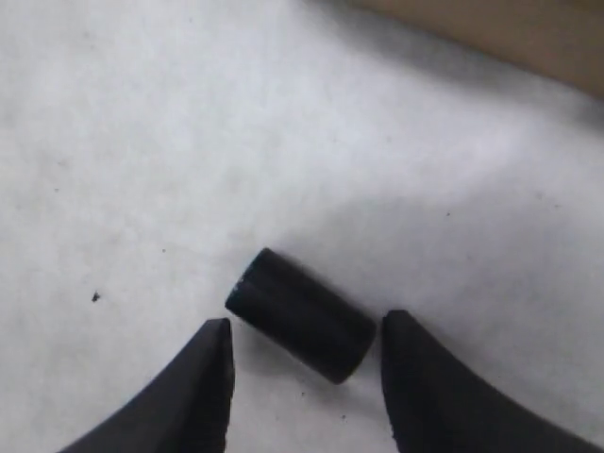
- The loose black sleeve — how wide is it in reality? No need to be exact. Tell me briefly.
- About 2 cm, judging by the image.
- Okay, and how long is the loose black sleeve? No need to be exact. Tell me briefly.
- It's about 3 cm long.
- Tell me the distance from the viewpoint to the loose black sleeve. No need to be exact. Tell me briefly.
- That's 11 cm.
